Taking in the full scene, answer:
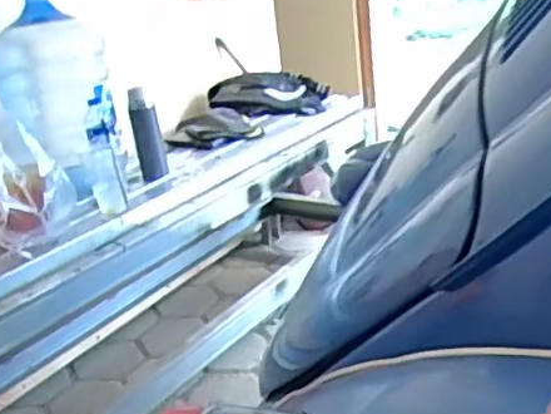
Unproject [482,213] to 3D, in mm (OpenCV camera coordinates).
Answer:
(144, 5, 520)

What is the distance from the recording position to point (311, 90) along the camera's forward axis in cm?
205.9

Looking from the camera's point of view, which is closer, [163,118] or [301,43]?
[163,118]

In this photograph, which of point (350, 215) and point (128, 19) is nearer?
point (350, 215)

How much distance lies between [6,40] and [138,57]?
0.462m

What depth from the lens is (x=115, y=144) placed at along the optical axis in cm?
158.1

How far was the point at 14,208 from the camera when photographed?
120.3 centimetres

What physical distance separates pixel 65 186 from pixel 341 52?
5.425ft

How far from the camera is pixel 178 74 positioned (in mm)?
2037

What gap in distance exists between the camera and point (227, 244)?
2.365 metres

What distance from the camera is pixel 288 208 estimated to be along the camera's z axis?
2.452m

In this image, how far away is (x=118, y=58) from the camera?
1.831 metres

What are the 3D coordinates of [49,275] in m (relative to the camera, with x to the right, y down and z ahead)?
(-0.402, 0.122, 1.269)

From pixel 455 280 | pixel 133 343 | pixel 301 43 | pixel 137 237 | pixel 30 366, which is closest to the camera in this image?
pixel 455 280

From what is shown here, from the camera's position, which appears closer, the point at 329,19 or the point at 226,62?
the point at 226,62

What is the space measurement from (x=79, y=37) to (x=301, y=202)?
1.010m

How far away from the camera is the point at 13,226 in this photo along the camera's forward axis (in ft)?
3.980

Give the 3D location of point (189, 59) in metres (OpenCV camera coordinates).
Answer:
(-0.243, -0.417, 2.055)

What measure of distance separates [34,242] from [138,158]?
41.5cm

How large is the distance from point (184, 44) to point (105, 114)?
2.058 feet

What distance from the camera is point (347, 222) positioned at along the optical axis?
920 millimetres

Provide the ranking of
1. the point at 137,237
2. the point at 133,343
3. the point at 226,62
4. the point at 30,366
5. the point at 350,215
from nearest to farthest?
the point at 350,215 < the point at 137,237 < the point at 30,366 < the point at 133,343 < the point at 226,62

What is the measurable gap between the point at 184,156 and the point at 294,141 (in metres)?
0.354
